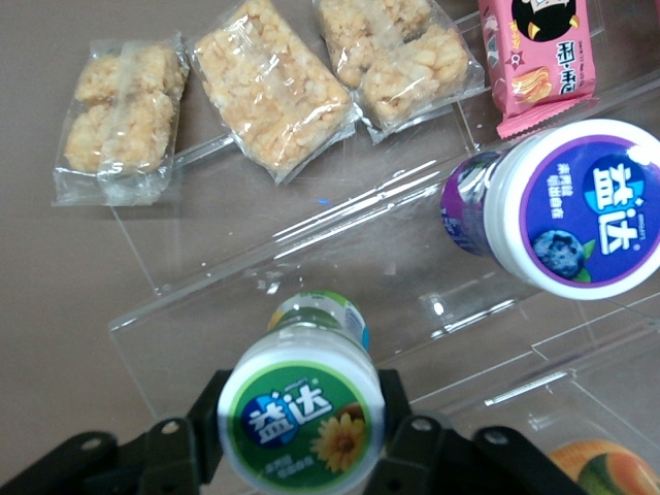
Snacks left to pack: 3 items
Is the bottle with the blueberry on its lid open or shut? Shut
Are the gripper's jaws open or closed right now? The gripper is partly open, with its jaws on either side of the green-topped bottle.
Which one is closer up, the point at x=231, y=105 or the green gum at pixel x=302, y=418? The green gum at pixel x=302, y=418 is in front.
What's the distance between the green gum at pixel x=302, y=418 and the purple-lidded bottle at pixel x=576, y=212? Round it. I get 4 in.
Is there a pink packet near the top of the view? Yes, there is
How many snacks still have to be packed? 3 items
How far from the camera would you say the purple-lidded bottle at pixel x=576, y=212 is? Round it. Roughly 5 in from the viewpoint.
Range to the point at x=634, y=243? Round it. 5 in.
